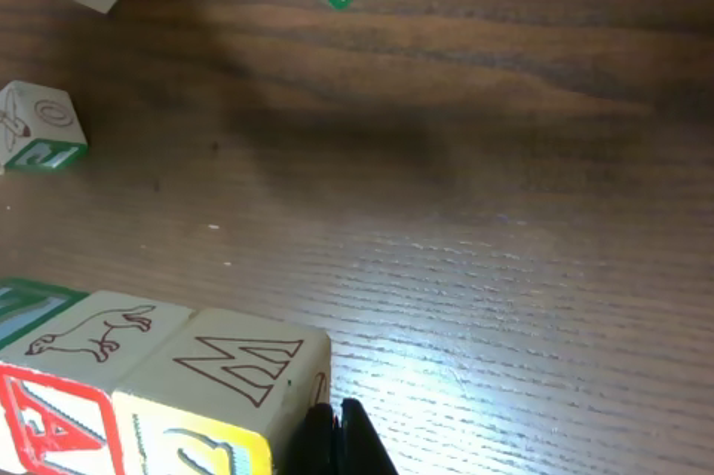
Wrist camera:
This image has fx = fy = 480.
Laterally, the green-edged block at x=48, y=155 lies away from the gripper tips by 13.7 cm to the left.
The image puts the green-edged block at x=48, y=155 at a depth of 23.5 cm.
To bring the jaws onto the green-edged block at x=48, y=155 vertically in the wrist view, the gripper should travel 2.3 cm up.
